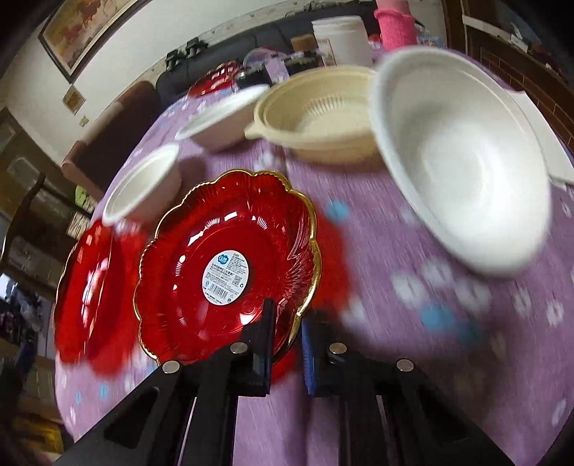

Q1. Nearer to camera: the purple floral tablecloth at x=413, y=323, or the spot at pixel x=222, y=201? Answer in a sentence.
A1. The purple floral tablecloth at x=413, y=323 is closer.

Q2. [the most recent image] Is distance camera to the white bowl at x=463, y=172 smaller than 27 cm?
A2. Yes.

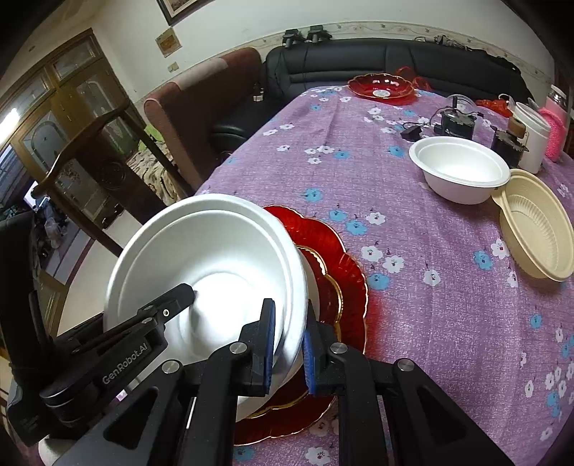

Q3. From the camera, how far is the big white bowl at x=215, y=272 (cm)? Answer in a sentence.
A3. It's about 18 cm away.

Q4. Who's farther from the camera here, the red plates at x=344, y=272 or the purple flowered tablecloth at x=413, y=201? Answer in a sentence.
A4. The purple flowered tablecloth, it's more distant.

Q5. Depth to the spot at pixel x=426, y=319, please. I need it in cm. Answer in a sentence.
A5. The depth is 15 cm.

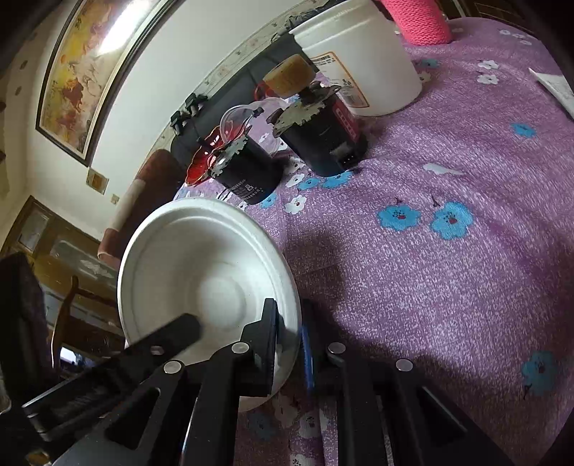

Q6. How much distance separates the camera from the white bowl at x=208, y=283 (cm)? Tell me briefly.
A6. Maybe 16 cm.

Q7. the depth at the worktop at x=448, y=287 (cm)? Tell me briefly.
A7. 8 cm.

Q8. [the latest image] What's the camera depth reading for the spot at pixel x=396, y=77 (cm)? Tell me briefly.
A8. Roughly 12 cm.

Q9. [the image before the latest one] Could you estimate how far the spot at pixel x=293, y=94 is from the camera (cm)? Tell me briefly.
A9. 120 cm from the camera.

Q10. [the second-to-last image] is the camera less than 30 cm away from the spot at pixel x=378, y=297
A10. Yes.

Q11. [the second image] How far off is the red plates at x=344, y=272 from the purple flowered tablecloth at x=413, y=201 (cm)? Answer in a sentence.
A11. That's roughly 14 cm.

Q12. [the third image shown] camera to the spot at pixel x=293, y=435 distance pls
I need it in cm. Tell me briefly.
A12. Approximately 9 cm.

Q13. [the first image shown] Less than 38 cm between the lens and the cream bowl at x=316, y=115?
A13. Yes.

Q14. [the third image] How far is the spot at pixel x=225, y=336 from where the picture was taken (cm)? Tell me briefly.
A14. Depth: 15 cm.

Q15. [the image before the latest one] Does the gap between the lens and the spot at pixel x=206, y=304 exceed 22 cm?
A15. No.

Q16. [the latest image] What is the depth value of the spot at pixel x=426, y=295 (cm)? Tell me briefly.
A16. Approximately 9 cm.

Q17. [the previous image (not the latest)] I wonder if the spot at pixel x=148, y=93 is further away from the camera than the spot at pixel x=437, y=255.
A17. Yes.

